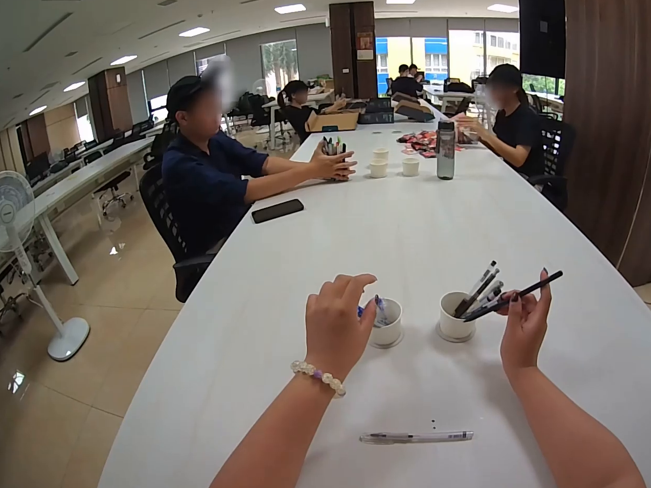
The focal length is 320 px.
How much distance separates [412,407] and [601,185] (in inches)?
62.43

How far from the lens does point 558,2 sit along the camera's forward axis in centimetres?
134.7

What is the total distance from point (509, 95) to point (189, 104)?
145.9 centimetres

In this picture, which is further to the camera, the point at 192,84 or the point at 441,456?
the point at 192,84

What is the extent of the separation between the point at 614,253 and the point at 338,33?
4991 millimetres

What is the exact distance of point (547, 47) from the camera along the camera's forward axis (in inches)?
61.44

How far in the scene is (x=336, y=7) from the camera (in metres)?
4.04

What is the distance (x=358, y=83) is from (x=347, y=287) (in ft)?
18.10

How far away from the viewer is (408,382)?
0.42 metres

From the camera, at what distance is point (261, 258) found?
2.499 ft

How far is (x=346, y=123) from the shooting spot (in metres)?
1.90

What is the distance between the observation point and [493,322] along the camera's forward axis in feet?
1.65

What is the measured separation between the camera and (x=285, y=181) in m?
1.11

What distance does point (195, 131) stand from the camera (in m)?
1.03

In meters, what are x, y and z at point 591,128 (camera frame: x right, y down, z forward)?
(1.362, -0.623, 1.170)

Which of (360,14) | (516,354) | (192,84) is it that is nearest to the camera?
(516,354)

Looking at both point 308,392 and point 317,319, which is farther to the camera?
point 317,319

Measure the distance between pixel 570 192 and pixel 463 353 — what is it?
152.9 cm

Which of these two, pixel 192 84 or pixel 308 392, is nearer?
pixel 308 392

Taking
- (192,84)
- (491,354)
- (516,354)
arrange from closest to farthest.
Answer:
(516,354)
(491,354)
(192,84)

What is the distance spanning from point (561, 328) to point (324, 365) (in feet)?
1.24

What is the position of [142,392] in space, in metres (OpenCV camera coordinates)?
(-0.323, 0.247, 0.443)

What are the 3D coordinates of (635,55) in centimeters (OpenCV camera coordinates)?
(133.1, -87.2, 72.3)
